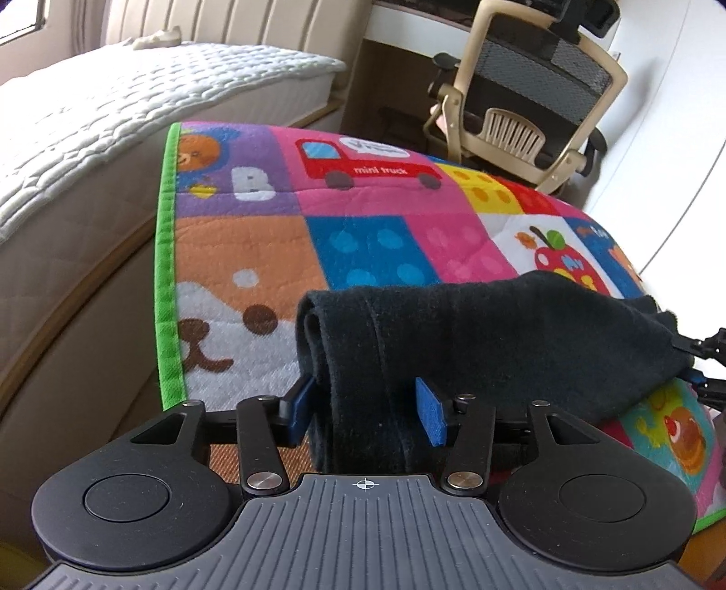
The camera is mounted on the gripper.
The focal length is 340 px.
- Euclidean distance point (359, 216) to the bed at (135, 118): 40 centimeters
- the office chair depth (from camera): 77 centimeters
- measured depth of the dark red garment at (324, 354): not in this picture
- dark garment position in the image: (477, 344)
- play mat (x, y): (363, 213)
